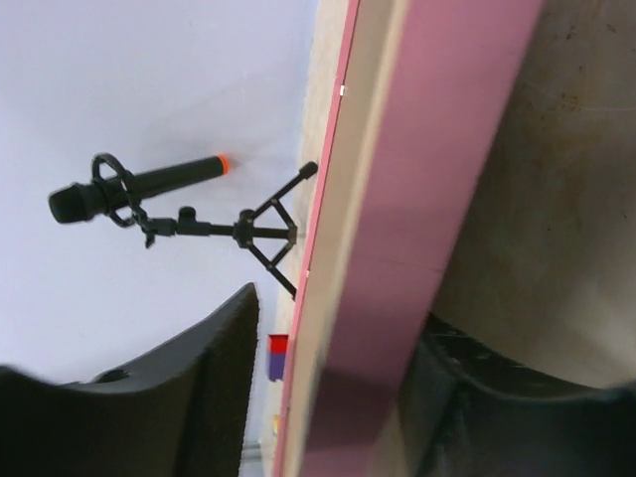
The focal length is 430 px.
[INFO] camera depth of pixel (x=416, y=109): 8 cm.
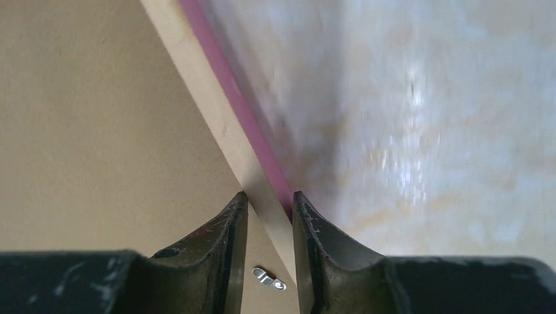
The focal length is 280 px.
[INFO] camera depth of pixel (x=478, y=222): 14 cm.
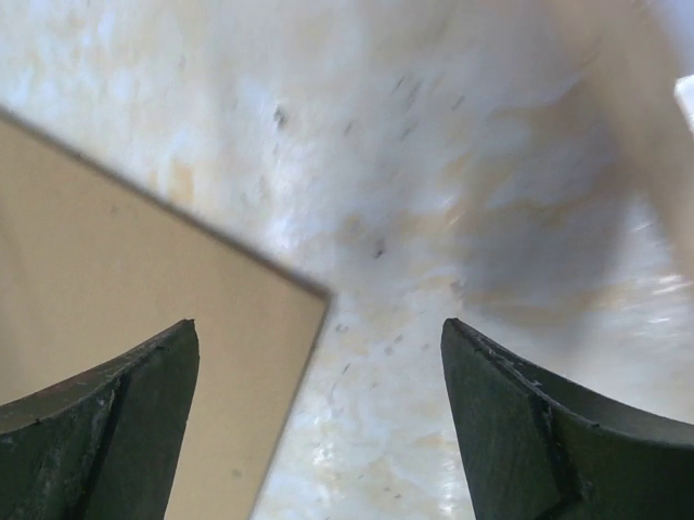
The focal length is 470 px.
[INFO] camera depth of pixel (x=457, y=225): 15 cm.
